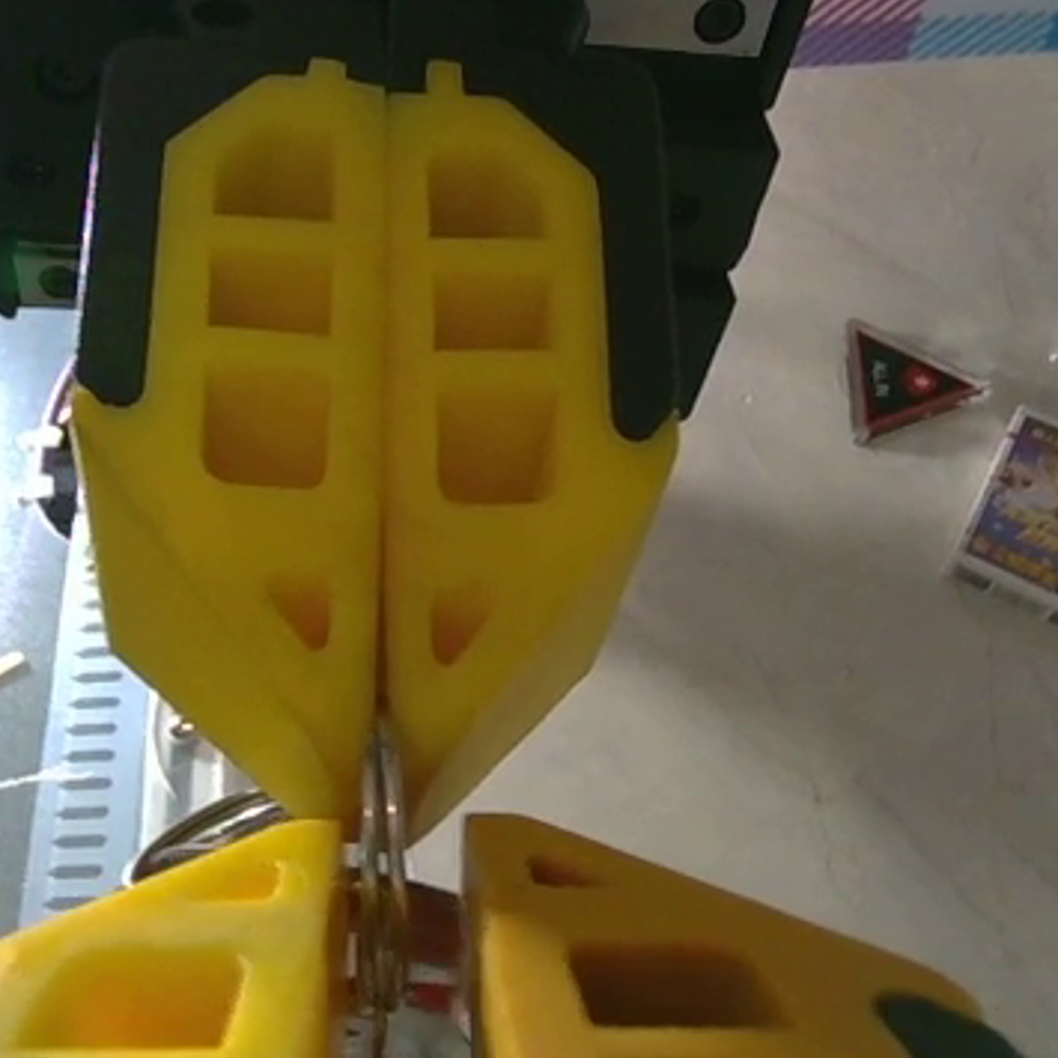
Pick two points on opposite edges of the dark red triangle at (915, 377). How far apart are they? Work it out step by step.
True size ≈ 5.2 cm
Edge pixels: (849, 383), (962, 374)
Size in the image = sqrt((962 - 849)^2 + (383 - 374)^2) = 113 px
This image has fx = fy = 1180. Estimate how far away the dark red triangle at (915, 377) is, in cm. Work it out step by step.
Depth = focal length * true size / size in the image = 1180 * 5.2 / 113 = 54.3 cm
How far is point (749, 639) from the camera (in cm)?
46.2
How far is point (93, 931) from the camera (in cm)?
7.3
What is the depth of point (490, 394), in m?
0.096
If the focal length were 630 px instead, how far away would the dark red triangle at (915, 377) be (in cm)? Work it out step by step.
Depth = focal length * true size / size in the image = 630 * 5.2 / 113 = 29.0 cm
